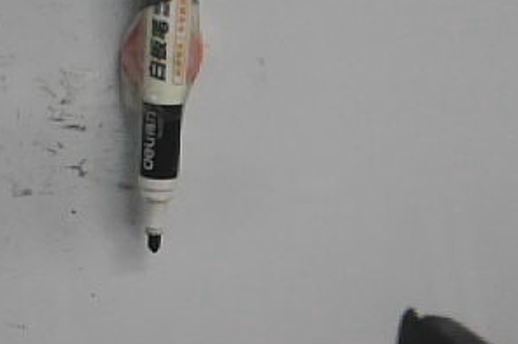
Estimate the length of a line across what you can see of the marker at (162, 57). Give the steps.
Physical span ≈ 2.8 cm
Endpoints: (123, 55), (199, 59)
Apparent span = sqrt((199 - 123)^2 + (59 - 55)^2) = 76 px
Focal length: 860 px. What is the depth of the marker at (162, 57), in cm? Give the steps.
Distance = focal length * physical span / apparent span = 860 * 2.8 / 76 = 31.7 cm
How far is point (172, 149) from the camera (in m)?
0.307
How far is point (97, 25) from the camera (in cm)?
31.9
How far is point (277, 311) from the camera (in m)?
0.354
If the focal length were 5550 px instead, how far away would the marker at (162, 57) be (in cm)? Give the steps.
Distance = focal length * physical span / apparent span = 5550 * 2.8 / 76 = 204.5 cm
